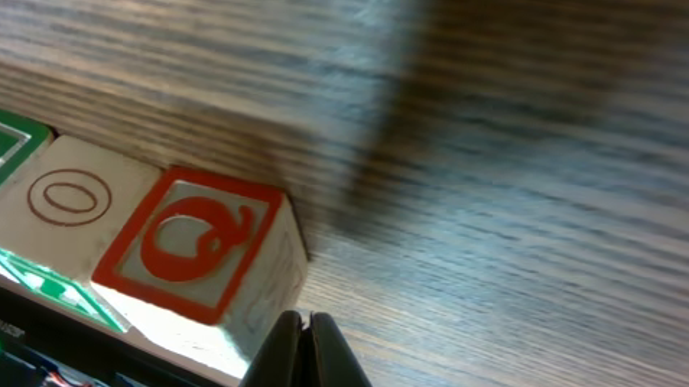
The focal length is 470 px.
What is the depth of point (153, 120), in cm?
9.2
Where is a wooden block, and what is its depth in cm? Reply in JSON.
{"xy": [49, 225], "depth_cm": 9.7}
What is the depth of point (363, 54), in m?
0.06
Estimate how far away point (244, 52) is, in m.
0.07
